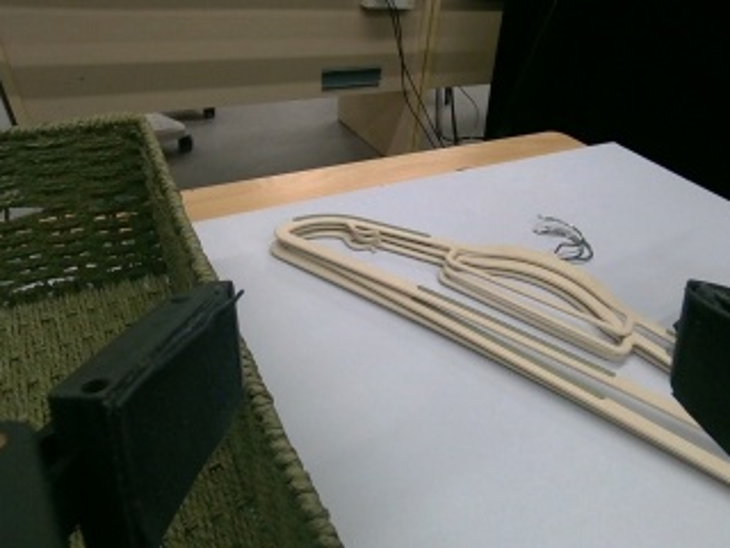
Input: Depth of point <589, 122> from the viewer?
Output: Close to 132.3 centimetres.
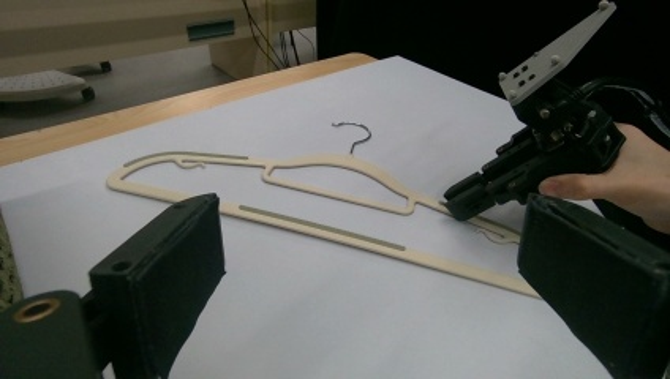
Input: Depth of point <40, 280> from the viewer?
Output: Close to 24.0 centimetres.
